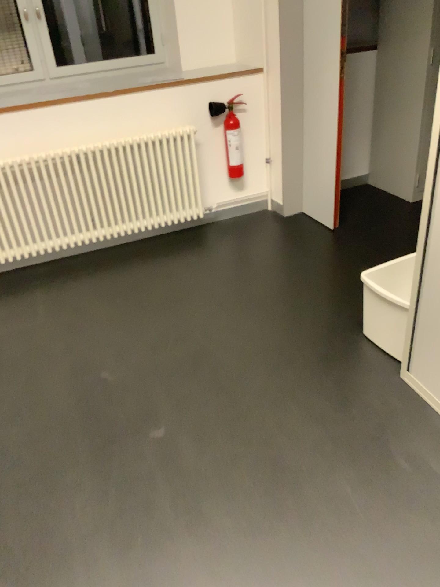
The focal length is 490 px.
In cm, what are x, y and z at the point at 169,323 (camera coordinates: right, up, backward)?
(-25, -18, -248)

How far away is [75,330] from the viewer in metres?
2.49

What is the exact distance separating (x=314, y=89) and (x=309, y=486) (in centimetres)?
236

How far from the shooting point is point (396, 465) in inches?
64.6

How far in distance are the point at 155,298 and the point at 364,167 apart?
7.10 feet

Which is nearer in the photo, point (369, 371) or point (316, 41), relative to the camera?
point (369, 371)

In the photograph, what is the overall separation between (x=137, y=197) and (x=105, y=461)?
1.84m

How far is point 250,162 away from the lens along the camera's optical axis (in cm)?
352

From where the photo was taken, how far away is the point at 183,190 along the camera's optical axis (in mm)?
3230

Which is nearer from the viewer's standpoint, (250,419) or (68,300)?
(250,419)

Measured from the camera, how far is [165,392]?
2059 mm

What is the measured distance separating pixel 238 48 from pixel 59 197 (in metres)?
1.67

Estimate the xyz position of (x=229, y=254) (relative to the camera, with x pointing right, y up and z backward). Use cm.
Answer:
(6, 20, -308)

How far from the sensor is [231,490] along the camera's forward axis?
1612 millimetres

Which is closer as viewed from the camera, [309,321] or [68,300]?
[309,321]

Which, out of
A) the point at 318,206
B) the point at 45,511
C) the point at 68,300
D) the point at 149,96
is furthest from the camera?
the point at 318,206

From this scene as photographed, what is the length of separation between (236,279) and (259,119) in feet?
4.17

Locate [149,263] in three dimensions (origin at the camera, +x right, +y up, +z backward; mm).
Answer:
(-435, 146, -3061)

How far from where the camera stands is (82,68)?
11.5 feet

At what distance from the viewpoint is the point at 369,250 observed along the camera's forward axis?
2.94 m

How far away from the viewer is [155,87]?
120 inches

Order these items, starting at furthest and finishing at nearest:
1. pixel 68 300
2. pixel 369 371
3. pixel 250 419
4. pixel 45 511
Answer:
pixel 68 300
pixel 369 371
pixel 250 419
pixel 45 511

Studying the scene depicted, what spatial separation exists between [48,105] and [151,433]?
203cm
